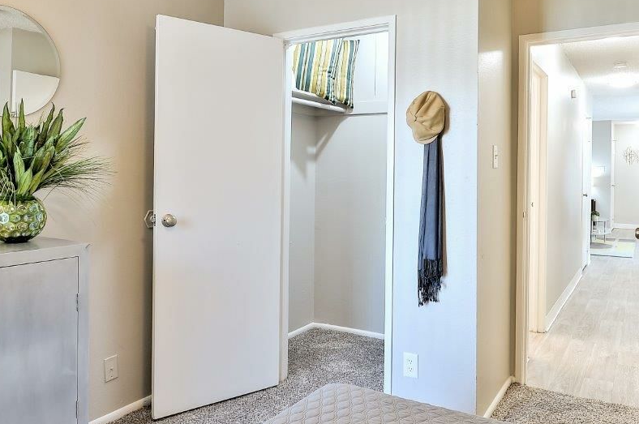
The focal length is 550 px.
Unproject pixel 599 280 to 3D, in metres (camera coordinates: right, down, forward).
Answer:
(3.33, 0.80, 6.36)

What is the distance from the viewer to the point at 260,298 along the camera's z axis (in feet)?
10.5

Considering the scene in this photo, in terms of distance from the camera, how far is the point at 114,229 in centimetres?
281

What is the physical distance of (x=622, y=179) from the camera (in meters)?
11.5

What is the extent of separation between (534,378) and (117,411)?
238cm

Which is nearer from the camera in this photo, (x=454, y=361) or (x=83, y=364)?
(x=83, y=364)

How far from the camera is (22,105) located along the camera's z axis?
208cm

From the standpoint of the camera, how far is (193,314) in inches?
116

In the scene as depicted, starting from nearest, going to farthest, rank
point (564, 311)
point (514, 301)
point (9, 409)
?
1. point (9, 409)
2. point (514, 301)
3. point (564, 311)

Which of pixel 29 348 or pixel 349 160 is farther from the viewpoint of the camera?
pixel 349 160

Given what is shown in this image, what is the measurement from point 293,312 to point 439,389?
1.75 meters

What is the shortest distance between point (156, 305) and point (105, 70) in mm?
1185

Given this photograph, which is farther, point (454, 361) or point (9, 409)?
point (454, 361)

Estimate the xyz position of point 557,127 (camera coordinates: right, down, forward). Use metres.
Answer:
(2.17, -0.77, 4.82)

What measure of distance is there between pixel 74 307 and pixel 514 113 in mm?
2504

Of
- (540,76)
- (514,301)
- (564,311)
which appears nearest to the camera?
(514,301)

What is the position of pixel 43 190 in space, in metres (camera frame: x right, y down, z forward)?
(-1.20, -0.10, 2.47)

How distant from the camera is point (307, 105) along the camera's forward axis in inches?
162

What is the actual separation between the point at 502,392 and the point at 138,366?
6.54 ft

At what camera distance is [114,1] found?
8.98 feet

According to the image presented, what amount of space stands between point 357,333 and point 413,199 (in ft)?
5.90

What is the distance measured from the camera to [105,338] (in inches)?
111

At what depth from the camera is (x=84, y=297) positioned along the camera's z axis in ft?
7.37
